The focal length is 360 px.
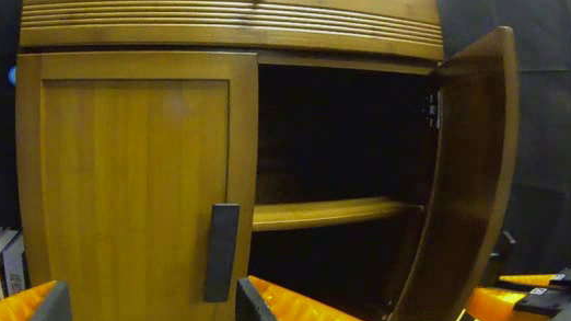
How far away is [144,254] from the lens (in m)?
0.40

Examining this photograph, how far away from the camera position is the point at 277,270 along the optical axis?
858mm

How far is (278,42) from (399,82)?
0.28 metres

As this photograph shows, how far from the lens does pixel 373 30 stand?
42.4 centimetres

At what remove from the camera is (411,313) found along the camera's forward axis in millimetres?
503

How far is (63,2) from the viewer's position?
297 mm

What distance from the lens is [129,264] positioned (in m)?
0.40

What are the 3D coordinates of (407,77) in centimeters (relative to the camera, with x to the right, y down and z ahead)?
(20.9, -14.0, 54.0)

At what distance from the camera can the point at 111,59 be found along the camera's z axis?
1.083 feet

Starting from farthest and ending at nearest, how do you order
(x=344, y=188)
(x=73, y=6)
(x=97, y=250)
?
(x=344, y=188)
(x=97, y=250)
(x=73, y=6)

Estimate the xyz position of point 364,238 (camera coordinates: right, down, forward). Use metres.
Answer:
(0.174, 0.180, 0.705)

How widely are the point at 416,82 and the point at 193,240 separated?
41.5cm

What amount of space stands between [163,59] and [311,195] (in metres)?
0.37

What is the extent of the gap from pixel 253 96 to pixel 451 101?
27.8 cm

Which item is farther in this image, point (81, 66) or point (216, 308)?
point (216, 308)

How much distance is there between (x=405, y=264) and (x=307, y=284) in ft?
1.01

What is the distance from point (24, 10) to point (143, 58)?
0.16 metres

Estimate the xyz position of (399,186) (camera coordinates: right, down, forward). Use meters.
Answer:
(0.202, 0.054, 0.586)

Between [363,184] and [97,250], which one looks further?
[363,184]

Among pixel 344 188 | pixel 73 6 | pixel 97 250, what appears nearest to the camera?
pixel 73 6

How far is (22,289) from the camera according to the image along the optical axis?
0.45 metres

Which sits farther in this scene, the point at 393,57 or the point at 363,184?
the point at 363,184

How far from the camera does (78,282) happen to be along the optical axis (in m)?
0.38
